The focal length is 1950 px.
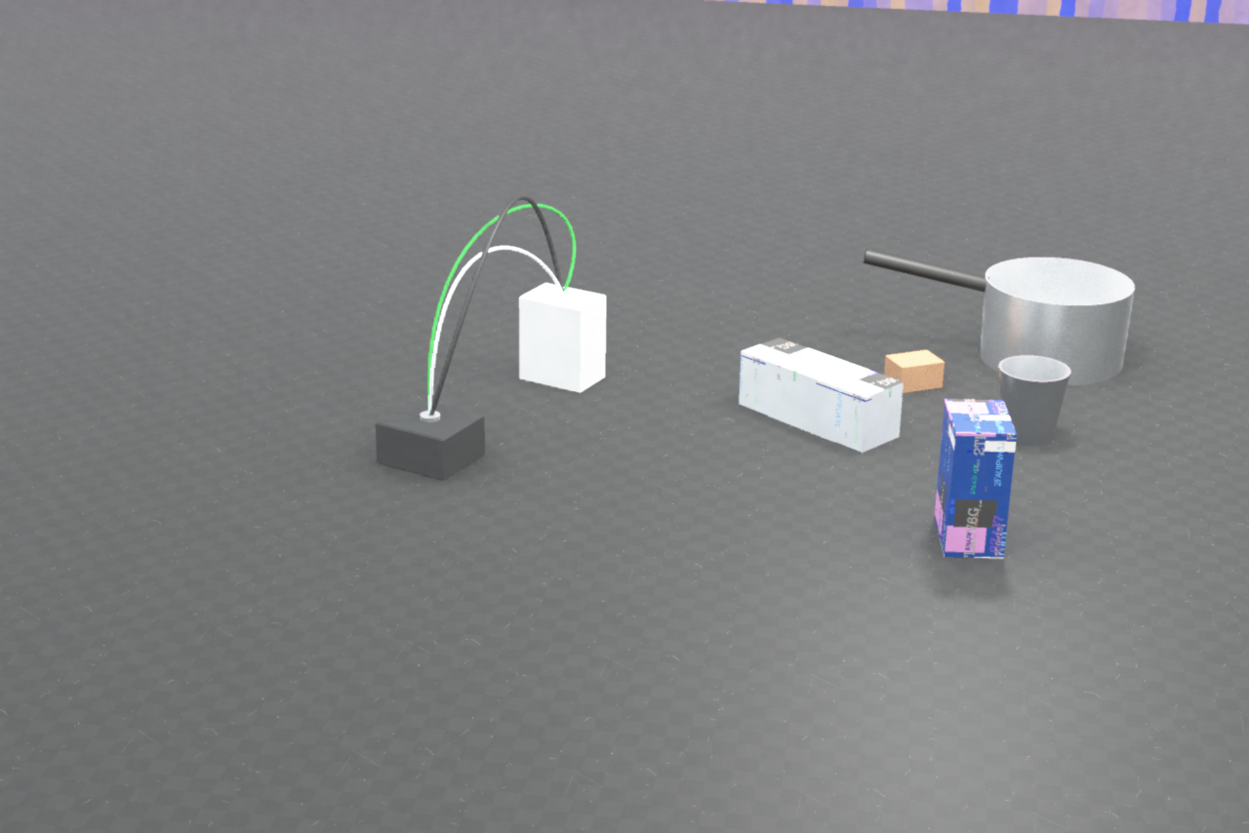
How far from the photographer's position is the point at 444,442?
2.29 m

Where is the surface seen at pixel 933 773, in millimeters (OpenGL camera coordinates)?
(277, -321, -1753)

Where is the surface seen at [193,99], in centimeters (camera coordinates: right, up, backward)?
(-87.7, 64.6, -397.2)

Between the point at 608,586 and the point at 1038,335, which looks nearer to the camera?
the point at 608,586

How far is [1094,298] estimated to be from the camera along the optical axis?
8.999ft

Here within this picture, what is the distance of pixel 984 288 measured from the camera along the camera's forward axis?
266.9 cm

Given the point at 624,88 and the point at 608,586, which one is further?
the point at 624,88

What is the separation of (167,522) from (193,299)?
0.74 meters

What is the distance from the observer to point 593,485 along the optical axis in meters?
2.30

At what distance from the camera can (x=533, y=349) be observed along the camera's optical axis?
257.5 centimetres

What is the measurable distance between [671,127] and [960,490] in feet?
6.08

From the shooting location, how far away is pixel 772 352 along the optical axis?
2.50 metres

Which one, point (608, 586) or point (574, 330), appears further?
point (574, 330)

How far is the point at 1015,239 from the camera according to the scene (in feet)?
10.51

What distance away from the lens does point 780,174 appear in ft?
11.60

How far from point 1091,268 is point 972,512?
738mm

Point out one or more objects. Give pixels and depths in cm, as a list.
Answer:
- box (821,394): 242.4 cm
- cup (1033,396): 239.2 cm

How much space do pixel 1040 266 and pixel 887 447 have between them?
49.4 centimetres
